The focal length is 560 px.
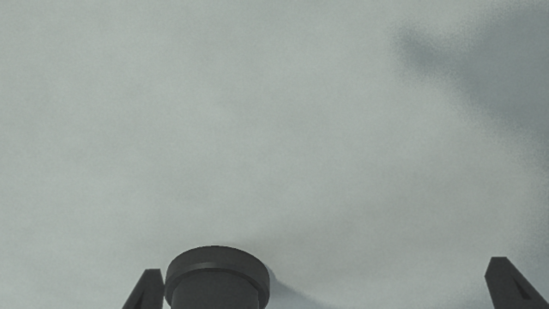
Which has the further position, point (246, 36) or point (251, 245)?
point (251, 245)

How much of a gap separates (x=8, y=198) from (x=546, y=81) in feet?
1.275

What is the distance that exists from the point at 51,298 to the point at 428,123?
367 mm

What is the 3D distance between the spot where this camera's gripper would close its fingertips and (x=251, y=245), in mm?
347

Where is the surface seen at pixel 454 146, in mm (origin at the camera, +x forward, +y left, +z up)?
(388, -125, 6)

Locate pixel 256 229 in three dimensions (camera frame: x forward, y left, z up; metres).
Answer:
(0.446, 0.015, -0.060)

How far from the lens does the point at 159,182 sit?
0.412m

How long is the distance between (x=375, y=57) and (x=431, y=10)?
0.138ft

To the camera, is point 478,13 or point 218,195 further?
point 218,195

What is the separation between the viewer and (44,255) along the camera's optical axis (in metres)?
0.468

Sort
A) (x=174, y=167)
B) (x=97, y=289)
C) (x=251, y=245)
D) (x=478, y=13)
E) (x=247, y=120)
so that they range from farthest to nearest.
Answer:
(x=97, y=289)
(x=251, y=245)
(x=174, y=167)
(x=247, y=120)
(x=478, y=13)

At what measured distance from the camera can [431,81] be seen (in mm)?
353

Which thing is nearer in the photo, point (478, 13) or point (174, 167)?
point (478, 13)

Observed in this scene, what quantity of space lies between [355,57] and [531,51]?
106mm

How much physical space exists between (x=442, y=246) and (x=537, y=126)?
0.131 m

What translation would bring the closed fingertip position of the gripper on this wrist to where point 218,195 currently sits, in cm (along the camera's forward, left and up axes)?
(30.4, 5.3, -0.6)

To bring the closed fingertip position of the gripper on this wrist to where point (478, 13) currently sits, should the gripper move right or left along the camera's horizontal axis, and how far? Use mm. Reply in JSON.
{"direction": "right", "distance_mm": 107}

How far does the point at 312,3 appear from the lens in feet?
1.046

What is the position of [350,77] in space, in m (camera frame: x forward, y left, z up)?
(0.351, -0.048, 0.048)

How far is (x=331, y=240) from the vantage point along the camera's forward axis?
1.490 feet

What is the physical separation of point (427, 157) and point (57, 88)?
25.4cm

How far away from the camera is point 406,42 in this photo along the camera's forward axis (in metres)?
0.335

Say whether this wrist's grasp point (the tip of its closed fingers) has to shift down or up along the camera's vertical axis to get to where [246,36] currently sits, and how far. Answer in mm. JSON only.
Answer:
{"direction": "up", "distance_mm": 95}

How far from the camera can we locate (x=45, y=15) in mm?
324

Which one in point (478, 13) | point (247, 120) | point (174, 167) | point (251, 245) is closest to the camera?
point (478, 13)

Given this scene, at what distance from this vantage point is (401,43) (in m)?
0.335

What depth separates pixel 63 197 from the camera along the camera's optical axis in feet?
1.387
